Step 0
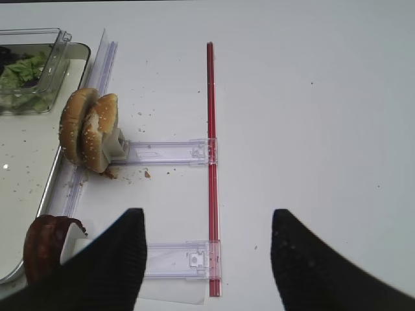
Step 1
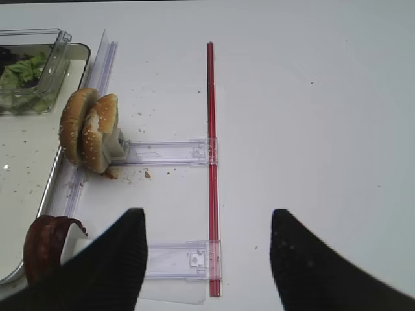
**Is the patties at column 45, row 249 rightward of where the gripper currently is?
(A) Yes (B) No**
B

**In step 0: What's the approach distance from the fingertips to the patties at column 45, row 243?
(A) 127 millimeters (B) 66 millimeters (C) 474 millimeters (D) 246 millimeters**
A

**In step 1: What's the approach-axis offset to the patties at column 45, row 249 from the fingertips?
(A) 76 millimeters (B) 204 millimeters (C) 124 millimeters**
C

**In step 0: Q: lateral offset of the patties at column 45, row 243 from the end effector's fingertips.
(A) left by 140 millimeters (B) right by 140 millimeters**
A

